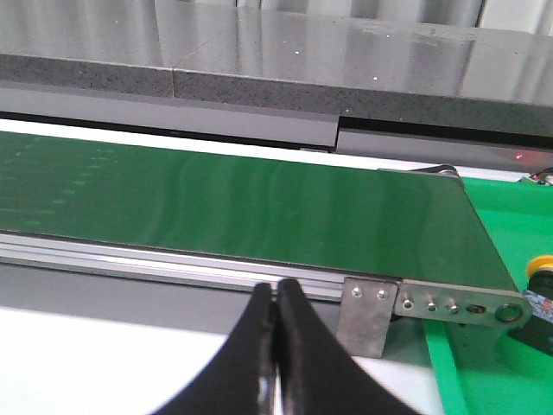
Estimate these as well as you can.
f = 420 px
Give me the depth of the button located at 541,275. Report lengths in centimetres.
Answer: 34.6 cm.
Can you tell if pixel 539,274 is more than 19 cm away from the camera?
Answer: Yes.
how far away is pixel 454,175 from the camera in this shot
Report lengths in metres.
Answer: Looks like 0.400 m.
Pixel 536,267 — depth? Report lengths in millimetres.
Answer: 362 mm.
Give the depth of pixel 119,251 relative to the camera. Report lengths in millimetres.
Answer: I'd say 284 mm.
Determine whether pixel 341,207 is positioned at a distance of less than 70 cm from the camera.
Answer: Yes.
